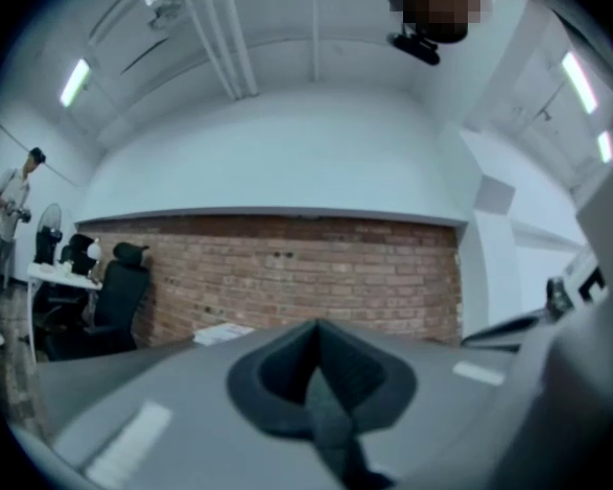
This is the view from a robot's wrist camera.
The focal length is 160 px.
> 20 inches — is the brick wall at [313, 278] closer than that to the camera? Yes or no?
no
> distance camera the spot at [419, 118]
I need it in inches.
35.6 inches
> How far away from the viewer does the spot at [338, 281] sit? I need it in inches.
30.6 inches
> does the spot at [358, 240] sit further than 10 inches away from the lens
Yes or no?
yes
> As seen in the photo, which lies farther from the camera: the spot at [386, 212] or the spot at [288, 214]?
the spot at [288, 214]
